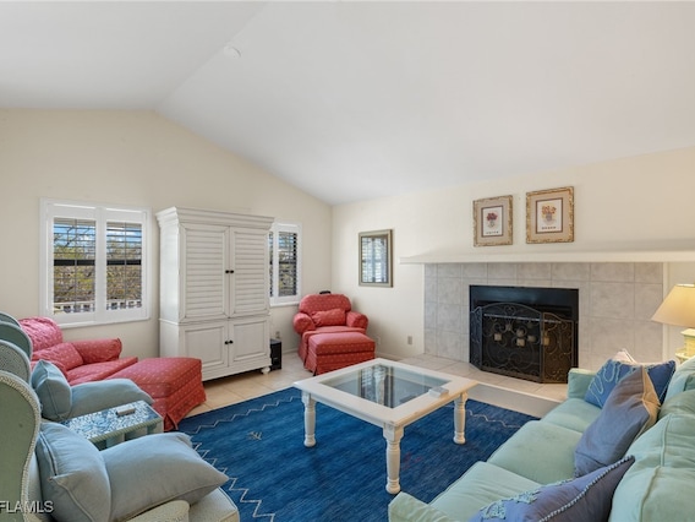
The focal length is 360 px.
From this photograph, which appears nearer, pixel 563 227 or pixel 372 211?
pixel 563 227

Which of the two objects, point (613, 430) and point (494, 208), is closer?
point (613, 430)

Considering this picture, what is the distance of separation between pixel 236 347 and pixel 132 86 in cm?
283

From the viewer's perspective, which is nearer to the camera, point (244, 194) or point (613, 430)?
point (613, 430)

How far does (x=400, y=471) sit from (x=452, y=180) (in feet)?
10.2

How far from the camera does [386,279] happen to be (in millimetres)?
5131

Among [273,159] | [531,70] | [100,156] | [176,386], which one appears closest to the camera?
[531,70]

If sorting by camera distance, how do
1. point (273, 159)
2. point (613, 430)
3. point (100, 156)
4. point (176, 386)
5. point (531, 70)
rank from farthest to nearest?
point (273, 159), point (100, 156), point (176, 386), point (531, 70), point (613, 430)

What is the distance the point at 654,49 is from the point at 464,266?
2552 mm

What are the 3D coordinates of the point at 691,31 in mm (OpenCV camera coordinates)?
(1924, -1280, 1965)

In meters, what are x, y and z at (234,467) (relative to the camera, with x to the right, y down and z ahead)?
(-0.75, 1.37, 2.45)

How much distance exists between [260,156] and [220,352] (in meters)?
2.50

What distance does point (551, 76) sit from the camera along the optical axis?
2.47 metres

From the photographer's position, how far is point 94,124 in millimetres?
3918

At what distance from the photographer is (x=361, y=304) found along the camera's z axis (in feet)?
18.0

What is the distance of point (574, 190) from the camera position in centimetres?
342

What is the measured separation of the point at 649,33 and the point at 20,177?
5.03m

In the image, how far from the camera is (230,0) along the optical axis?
7.93ft

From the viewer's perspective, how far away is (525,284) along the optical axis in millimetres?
3742

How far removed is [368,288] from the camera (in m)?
5.37

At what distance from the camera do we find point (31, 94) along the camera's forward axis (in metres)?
3.23

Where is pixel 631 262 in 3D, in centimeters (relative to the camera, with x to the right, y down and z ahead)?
(249, 2, 309)

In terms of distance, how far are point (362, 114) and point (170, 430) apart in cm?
318
